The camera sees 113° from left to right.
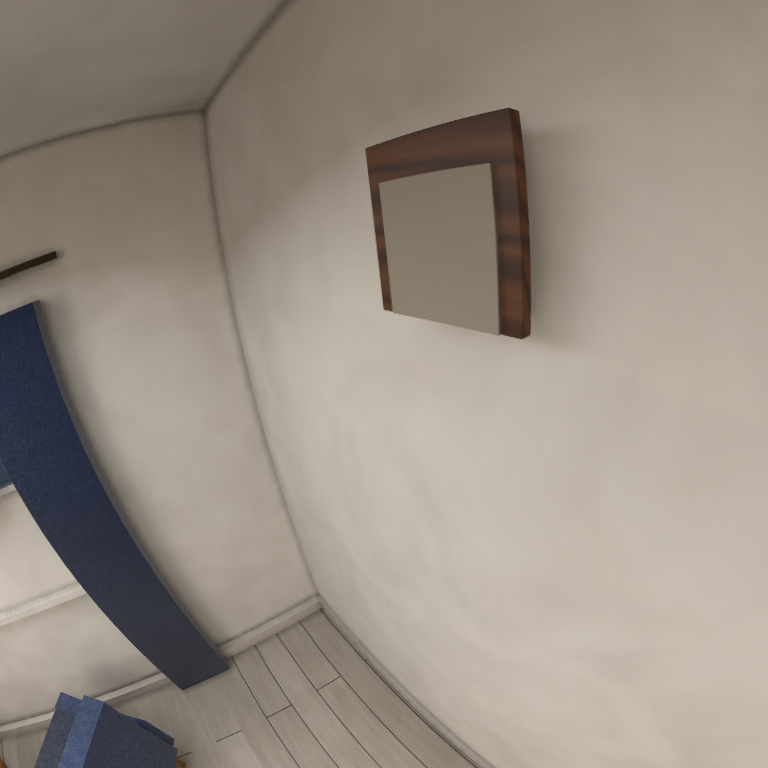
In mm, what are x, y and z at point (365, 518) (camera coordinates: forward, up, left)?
(1197, -431, 59)

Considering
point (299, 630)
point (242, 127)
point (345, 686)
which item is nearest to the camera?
point (242, 127)

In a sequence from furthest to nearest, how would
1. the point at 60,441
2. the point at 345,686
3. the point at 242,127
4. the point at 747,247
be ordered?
1. the point at 345,686
2. the point at 60,441
3. the point at 242,127
4. the point at 747,247

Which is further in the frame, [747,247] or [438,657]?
[438,657]

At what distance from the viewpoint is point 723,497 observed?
1.062 feet

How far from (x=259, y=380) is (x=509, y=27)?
1.554m

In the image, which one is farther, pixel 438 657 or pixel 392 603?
pixel 392 603

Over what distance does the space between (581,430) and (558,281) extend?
7.92 inches

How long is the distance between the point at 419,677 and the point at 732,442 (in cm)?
173.0

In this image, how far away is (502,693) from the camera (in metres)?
0.888

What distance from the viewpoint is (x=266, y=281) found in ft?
3.957

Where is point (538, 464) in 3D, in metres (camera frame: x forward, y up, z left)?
(0.561, -0.124, -0.239)

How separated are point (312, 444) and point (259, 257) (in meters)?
0.669

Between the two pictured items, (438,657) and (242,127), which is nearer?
(242,127)

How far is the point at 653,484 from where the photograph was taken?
405mm

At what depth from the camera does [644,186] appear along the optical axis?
0.306 meters

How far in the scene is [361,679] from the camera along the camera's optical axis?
1.861 meters

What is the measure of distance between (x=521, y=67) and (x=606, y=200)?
0.661ft

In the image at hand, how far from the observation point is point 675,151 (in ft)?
0.860

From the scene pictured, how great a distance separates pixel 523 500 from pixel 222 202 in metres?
1.481

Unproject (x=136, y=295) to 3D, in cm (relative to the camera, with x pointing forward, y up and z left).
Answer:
(134.1, 36.1, 101.0)

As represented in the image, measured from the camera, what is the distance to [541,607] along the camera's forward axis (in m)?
0.648

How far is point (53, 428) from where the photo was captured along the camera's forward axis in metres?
1.107
